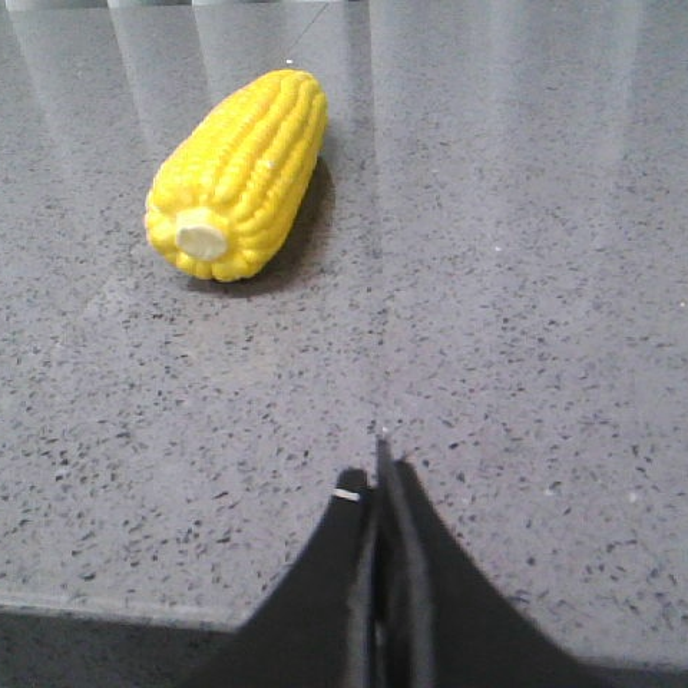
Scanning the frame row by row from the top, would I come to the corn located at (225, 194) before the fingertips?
yep
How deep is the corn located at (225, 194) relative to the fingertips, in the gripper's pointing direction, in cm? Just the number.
13.7
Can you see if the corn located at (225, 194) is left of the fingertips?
yep
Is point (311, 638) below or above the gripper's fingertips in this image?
below
